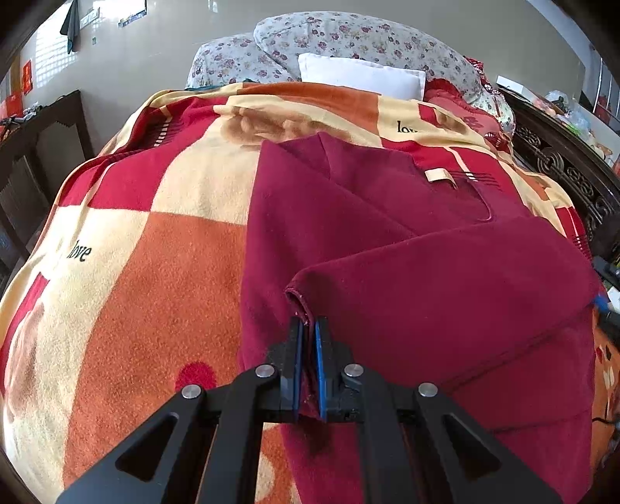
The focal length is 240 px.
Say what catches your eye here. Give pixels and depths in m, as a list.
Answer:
- maroon fleece garment (388, 217): 0.162 m
- white pillow (360, 75): 0.533 m

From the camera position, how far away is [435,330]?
126 millimetres

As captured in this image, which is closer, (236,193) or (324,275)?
(324,275)

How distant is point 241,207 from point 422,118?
389 millimetres

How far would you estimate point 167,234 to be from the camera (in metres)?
0.16

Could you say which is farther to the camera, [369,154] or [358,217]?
[369,154]

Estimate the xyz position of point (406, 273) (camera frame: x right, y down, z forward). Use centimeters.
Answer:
(6.3, 0.8, 14.3)

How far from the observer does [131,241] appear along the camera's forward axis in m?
0.16

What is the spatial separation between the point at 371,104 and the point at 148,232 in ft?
1.34

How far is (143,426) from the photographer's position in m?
0.04

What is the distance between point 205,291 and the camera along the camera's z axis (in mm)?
151

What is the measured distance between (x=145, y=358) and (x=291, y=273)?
0.11 metres

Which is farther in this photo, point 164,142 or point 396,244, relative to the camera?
point 164,142

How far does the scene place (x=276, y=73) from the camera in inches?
22.93

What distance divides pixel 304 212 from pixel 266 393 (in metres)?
0.11

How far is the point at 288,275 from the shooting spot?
0.14 meters

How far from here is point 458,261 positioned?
151 millimetres

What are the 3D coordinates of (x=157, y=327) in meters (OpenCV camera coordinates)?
(-0.101, 0.044, 0.132)
